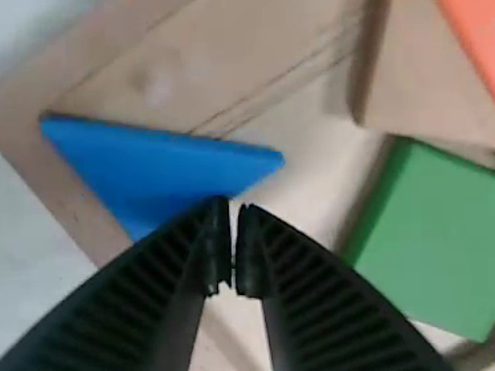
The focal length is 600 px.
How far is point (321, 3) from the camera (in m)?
0.120
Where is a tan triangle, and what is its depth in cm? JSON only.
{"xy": [421, 88], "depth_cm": 11.9}
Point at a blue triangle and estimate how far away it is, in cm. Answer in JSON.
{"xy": [149, 177], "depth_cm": 12.5}
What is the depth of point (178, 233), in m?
0.115
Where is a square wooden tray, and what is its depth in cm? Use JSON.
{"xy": [232, 37], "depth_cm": 12.1}
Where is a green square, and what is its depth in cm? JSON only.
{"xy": [447, 237], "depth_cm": 12.6}
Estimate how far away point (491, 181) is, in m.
0.123
